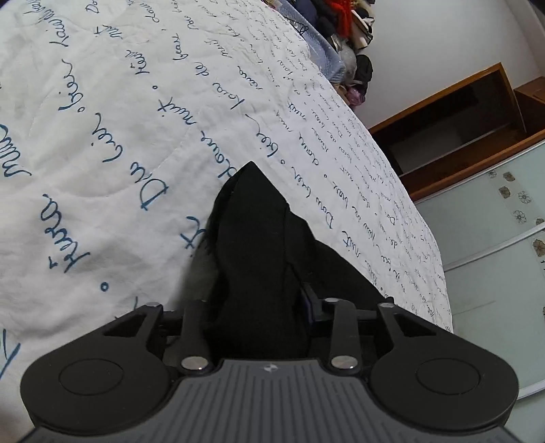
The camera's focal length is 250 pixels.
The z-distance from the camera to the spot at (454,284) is 1002 millimeters.
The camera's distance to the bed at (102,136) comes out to 124 millimeters.
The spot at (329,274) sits 209 millimeters from the camera.
